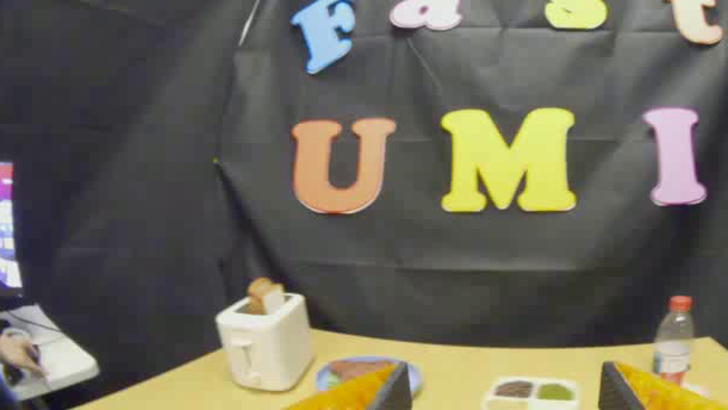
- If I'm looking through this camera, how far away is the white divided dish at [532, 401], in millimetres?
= 511
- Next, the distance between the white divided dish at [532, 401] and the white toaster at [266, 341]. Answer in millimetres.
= 455
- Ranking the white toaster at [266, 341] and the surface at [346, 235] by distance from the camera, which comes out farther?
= surface at [346, 235]
